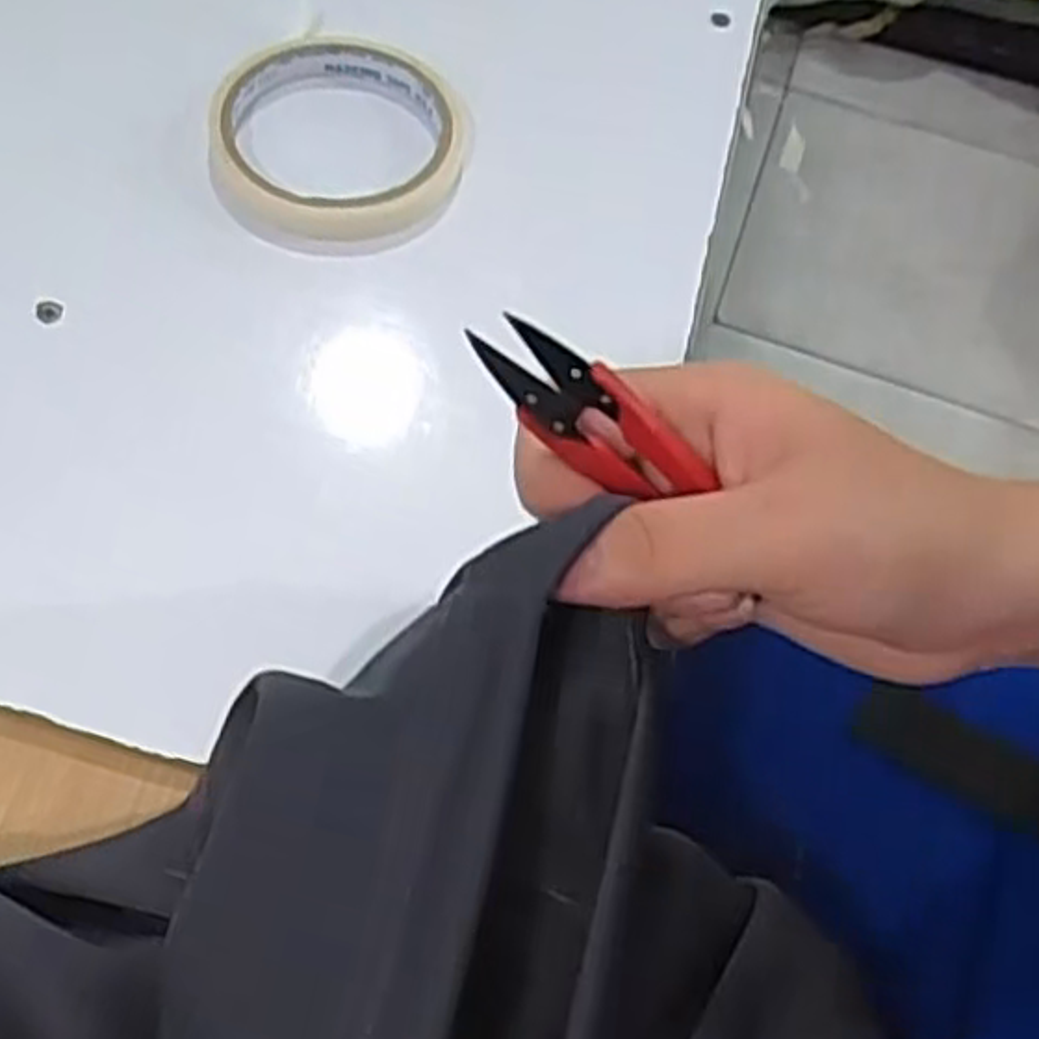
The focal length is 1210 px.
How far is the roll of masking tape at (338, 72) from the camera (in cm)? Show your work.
Edge pixels: (208, 144), (468, 144)
Real span: about 9.6 cm
Span in the image = 468 - 208 = 260 px
Depth = focal length * real span / span in the image = 1210 * 9.6 / 260 = 44.7 cm
